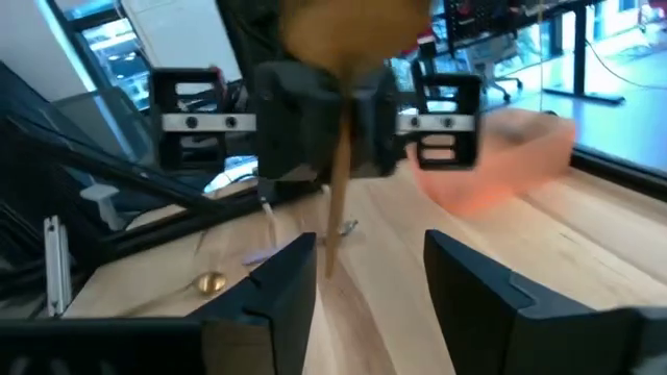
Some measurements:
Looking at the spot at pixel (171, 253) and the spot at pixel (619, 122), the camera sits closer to the spot at pixel (171, 253).
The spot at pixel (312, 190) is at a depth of 60.7cm.
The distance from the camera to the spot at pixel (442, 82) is 20.5cm.
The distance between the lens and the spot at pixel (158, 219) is 64.7cm.
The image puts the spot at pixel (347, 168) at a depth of 15.3cm.
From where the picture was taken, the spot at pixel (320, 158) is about 14.3cm away.
